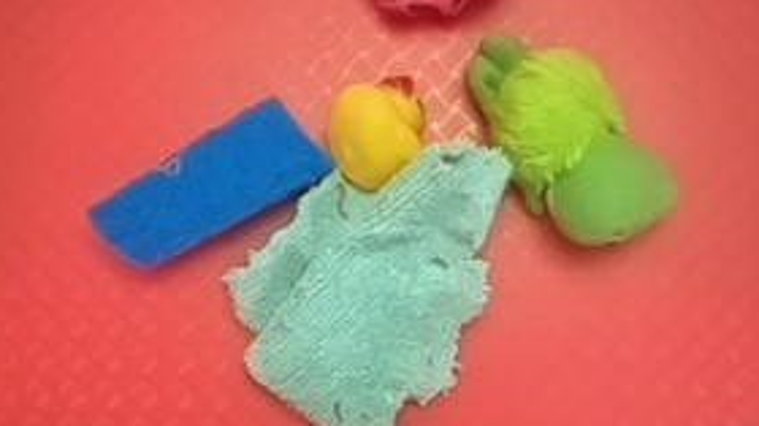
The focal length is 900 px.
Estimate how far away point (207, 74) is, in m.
0.29
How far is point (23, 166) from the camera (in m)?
0.29
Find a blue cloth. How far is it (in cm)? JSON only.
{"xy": [370, 291], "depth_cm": 25.8}
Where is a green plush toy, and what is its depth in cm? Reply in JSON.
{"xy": [573, 145], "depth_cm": 25.4}
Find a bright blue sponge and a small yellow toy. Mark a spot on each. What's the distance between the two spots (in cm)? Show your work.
Bright blue sponge: pixel (212, 183), depth ≈ 26.6 cm
Small yellow toy: pixel (375, 134), depth ≈ 25.9 cm
Difference in the image plane ≈ 5.0 cm
Depth difference = 26.6 - 25.9 = 0.7 cm
Straight-line distance = √(difference in the image plane² + depth difference²) = √(5.0² + 0.7²) = 5.0 cm
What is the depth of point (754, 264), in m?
0.29
